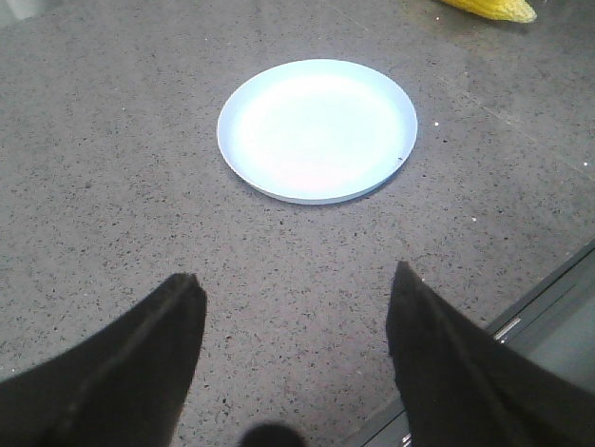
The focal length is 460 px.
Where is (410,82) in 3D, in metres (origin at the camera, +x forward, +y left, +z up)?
(0.477, -0.116, 0.146)

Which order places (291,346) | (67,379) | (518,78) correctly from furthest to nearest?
1. (518,78)
2. (291,346)
3. (67,379)

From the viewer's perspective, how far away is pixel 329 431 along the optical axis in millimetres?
294

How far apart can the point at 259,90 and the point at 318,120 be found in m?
0.071

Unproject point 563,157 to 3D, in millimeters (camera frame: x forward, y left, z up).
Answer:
(405, -230, 57)

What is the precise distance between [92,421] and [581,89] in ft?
1.688

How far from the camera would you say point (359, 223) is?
38.0cm

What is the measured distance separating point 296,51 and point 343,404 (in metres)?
0.380

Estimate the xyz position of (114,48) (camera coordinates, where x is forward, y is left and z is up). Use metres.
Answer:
(0.550, 0.218, 0.209)

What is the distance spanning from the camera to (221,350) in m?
0.327

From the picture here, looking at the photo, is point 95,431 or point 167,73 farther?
point 167,73

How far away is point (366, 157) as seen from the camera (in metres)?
0.414

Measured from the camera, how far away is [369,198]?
39.3 cm

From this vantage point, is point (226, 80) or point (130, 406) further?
point (226, 80)

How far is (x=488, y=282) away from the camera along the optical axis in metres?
0.343

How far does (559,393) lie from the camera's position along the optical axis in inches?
2.79

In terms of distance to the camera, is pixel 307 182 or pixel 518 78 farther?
pixel 518 78

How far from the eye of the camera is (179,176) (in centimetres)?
42.3

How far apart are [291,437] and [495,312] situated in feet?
0.529

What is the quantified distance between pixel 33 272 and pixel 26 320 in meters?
0.041

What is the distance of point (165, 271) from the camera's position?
0.366m

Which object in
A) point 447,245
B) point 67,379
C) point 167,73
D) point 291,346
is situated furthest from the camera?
point 167,73

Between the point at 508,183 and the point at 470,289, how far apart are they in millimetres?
110
